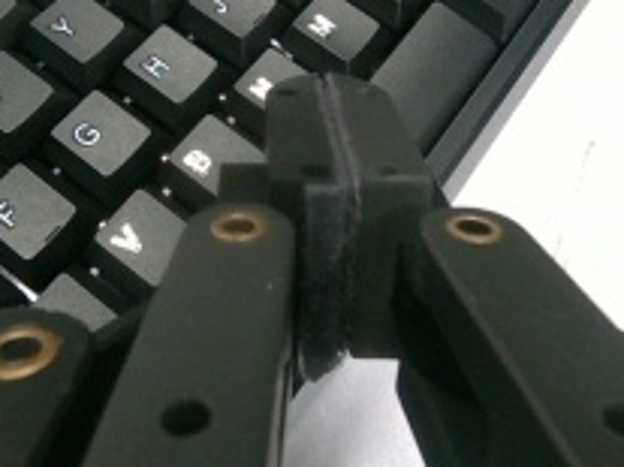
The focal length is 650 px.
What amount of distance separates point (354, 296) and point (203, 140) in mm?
47

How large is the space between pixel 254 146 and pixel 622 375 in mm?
75

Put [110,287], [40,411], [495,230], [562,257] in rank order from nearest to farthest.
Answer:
[40,411] < [495,230] < [110,287] < [562,257]

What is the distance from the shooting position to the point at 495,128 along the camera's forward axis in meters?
0.147

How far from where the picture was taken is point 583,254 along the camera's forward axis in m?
0.140

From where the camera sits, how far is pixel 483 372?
6.4 cm

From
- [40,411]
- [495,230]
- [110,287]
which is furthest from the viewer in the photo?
[110,287]

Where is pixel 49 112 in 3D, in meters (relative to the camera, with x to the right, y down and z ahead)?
(-0.048, -0.022, 0.116)

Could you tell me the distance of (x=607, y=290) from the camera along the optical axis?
0.138m

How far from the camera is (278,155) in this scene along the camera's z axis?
84 millimetres

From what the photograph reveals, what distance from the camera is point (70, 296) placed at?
10.4 centimetres

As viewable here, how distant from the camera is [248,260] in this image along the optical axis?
71 mm

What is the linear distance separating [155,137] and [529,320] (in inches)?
2.99

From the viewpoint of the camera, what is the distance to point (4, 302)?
4.08 inches

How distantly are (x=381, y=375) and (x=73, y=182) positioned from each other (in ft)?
0.220

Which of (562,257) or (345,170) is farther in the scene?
(562,257)

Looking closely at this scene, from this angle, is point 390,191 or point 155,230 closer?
point 390,191

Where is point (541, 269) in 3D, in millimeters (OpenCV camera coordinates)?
(25, 4, 72)

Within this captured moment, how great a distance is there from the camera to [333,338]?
0.087 metres

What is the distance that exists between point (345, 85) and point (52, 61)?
0.058m

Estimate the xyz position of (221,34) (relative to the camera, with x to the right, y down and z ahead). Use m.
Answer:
(-0.018, -0.039, 0.126)

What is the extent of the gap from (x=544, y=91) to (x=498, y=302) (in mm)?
102

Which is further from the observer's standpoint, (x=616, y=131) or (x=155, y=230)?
(x=616, y=131)
